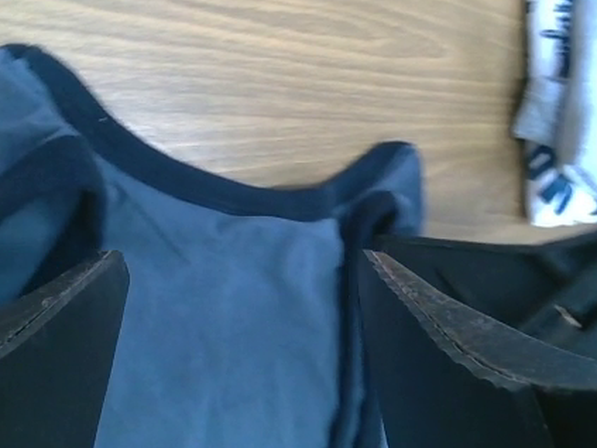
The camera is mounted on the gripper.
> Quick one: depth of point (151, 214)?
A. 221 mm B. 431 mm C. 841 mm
A.
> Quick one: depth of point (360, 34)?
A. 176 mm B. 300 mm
B.
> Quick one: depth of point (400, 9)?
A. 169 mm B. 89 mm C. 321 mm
C.
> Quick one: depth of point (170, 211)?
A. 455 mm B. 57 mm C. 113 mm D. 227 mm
D.
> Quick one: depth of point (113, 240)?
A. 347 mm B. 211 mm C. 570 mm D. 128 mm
B.
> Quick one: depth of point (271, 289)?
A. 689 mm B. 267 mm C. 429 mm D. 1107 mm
B.
